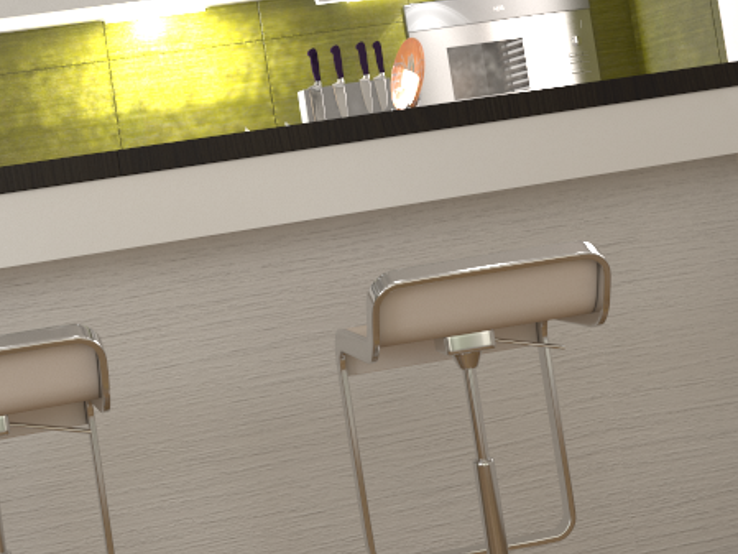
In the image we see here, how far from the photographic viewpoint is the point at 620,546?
339cm

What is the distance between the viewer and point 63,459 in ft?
9.92

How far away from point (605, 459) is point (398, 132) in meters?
0.92

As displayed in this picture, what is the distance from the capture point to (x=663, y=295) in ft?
11.2

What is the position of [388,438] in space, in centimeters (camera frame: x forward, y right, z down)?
(323, 4, 35)

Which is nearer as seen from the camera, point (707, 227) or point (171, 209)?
point (171, 209)

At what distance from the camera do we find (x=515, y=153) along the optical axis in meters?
3.08

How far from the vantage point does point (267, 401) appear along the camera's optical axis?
315 centimetres

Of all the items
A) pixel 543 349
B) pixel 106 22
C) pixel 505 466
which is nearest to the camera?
pixel 543 349

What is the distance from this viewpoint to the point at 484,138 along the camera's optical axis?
3.06m

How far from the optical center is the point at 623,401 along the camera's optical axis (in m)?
3.39

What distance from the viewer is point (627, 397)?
339cm

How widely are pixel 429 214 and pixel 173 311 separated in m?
0.61

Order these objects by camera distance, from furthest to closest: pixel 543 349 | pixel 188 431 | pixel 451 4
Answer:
1. pixel 451 4
2. pixel 188 431
3. pixel 543 349

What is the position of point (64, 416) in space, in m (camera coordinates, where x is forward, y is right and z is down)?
(2.59, -0.54, 0.25)

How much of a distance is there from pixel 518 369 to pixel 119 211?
3.27 feet

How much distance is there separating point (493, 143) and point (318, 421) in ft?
2.31

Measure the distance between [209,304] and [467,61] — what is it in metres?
2.13

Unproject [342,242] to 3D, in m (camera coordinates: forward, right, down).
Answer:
(3.19, -0.06, -0.08)

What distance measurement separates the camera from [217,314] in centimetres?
311

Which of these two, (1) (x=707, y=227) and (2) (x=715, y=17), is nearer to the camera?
(1) (x=707, y=227)

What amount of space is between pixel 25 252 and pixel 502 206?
109 cm

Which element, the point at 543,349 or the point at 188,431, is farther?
the point at 188,431
